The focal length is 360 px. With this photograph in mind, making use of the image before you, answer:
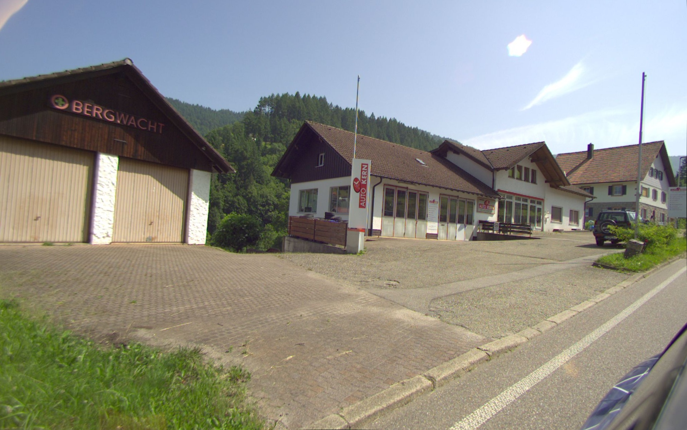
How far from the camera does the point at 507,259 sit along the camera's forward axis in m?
11.9

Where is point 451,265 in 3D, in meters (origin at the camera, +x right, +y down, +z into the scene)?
(3.28, 1.54, 10.40)

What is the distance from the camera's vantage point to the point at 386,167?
872 inches

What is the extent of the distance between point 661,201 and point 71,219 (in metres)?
64.9

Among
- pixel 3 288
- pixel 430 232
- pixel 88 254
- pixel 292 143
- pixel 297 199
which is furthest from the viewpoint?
pixel 297 199

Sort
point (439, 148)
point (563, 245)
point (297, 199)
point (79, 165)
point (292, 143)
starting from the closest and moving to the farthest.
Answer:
point (79, 165)
point (563, 245)
point (292, 143)
point (297, 199)
point (439, 148)

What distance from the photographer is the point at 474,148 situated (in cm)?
3306

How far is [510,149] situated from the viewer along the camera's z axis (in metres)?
30.9

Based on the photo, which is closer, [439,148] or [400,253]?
[400,253]

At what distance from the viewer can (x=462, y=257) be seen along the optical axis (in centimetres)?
1236

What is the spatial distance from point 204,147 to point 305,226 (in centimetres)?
553

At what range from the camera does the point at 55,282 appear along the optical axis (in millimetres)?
5802

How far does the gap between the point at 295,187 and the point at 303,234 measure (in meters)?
12.6

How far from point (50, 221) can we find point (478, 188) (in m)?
24.9

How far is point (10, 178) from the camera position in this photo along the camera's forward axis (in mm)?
9843

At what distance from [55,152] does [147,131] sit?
2.77m

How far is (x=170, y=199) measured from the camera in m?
13.5

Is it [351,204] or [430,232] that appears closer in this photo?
[351,204]

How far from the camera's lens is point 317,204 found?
25.6 m

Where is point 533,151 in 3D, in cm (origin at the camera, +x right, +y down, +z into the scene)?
(1549, -456, 2828)

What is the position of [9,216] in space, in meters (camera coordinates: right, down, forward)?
(-9.11, 0.15, 9.84)

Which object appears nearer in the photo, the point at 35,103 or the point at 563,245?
the point at 35,103

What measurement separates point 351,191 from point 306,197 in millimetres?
14797
